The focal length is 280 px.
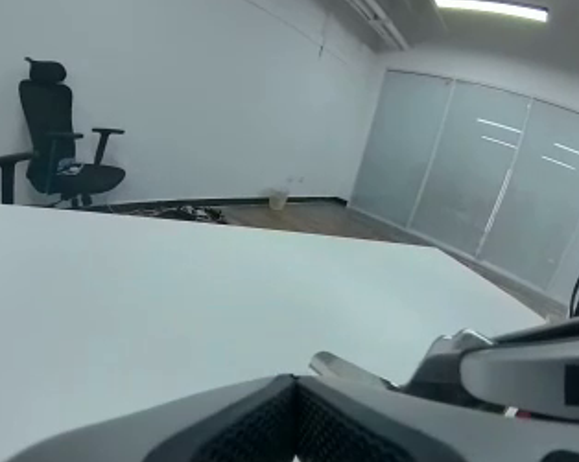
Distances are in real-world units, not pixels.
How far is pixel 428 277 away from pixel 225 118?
2.674 metres

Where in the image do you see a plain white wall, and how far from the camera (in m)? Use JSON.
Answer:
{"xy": [76, 21], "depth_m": 1.374}

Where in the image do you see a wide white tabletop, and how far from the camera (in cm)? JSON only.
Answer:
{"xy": [39, 315], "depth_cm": 16.3}

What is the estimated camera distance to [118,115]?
1.914 metres

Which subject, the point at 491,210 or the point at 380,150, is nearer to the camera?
the point at 491,210

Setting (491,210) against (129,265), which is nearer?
(129,265)

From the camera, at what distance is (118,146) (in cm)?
201.5

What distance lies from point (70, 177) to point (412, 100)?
4.352 metres

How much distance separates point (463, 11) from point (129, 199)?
5.019 m

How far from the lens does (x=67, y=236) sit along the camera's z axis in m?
0.270

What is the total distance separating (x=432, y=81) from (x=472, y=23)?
110.7 cm

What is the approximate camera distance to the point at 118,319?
7.57 inches

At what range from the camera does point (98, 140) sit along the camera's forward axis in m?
1.863

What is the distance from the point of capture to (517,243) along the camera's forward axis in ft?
10.292

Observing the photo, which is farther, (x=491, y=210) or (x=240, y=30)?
(x=491, y=210)

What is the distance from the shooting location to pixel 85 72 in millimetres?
1596

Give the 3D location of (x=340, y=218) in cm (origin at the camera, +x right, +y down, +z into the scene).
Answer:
(72.4, -18.8, 393.1)

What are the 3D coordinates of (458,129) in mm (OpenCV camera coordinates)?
(2386, -1465, 3490)

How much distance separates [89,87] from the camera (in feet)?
5.452

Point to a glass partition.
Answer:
(480, 175)
